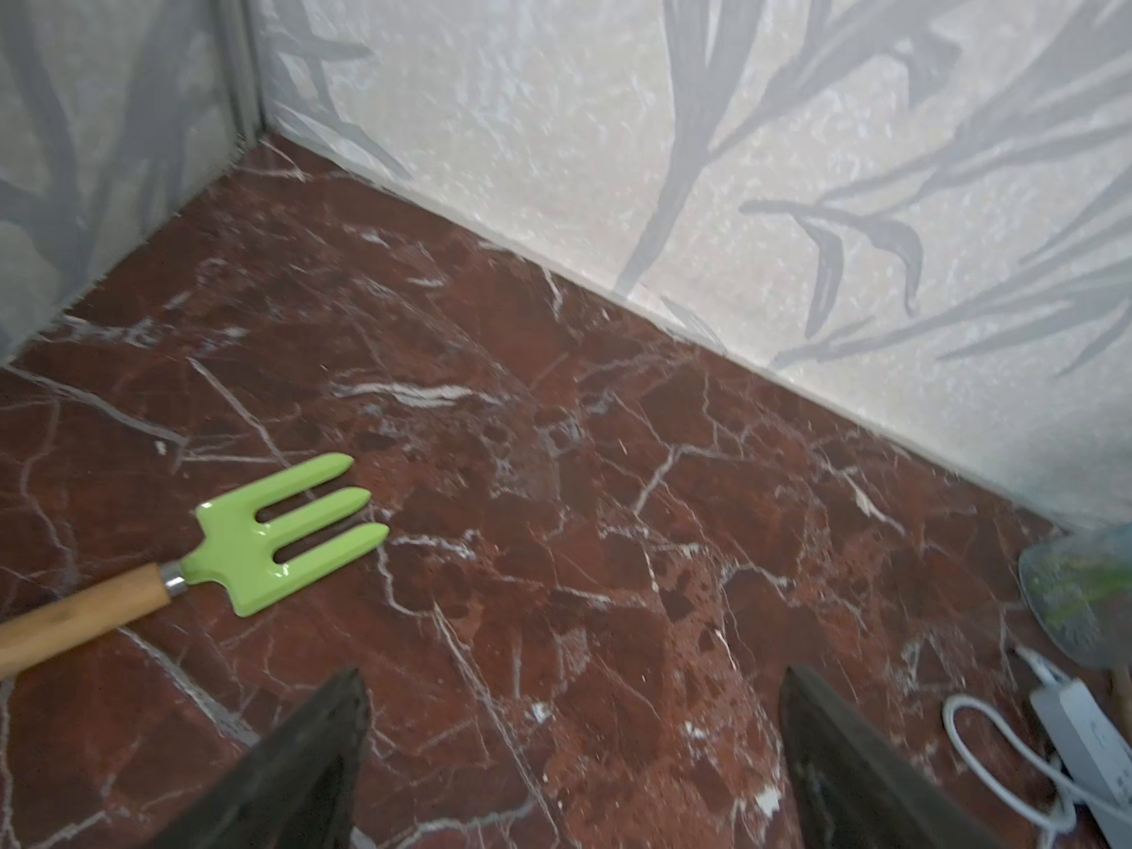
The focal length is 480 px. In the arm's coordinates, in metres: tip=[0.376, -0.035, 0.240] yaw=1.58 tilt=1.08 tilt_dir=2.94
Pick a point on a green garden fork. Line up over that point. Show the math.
Green garden fork: pixel (263, 544)
Going straight down, the gripper lands at: (424, 728)
Gap right in the image ≈ -0.108 m
Gap up in the image ≈ 0.086 m
Image right, in the arm's axes = (cos(yaw), sin(yaw)) = (cos(1.58), sin(1.58)) = (-0.009, 1.000)
Image up, in the arm's axes = (-sin(yaw), cos(yaw)) = (-1.000, -0.009)
Move = gap right × image right + gap up × image up = -0.108 × (-0.009, 1.000) + 0.086 × (-1.000, -0.009) = (-0.085, -0.109) m
Goal = tip + move = (0.376, -0.035) + (-0.085, -0.109) = (0.291, -0.144) m
Length of the move = √((-0.085)² + (-0.109)²) = 0.138 m
Lined up to begin with (within 0.02 m)? 0.138 ≥ 0.02, so no
